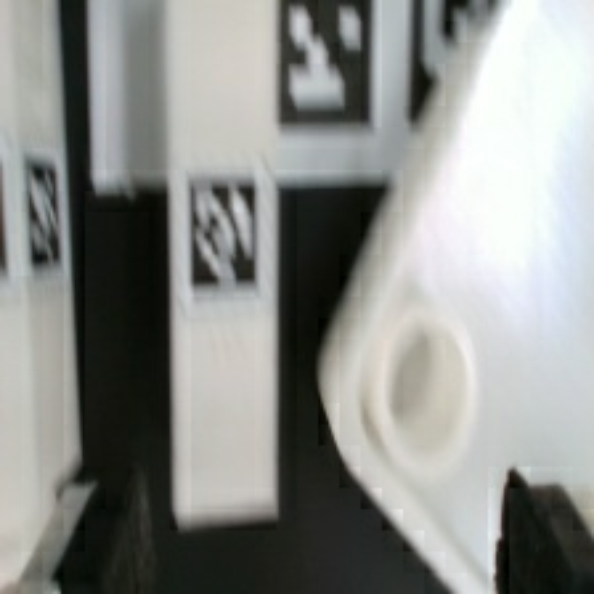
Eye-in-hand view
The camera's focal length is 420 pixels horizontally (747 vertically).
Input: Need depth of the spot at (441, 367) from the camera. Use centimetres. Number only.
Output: 14.3
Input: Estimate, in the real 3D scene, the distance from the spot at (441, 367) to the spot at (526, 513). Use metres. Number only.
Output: 0.067
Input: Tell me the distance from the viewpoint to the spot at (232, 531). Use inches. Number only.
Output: 6.3
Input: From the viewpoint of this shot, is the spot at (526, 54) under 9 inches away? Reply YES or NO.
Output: YES
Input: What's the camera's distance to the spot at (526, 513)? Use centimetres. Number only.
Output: 7.7
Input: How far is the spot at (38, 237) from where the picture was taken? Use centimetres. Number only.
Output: 12.7
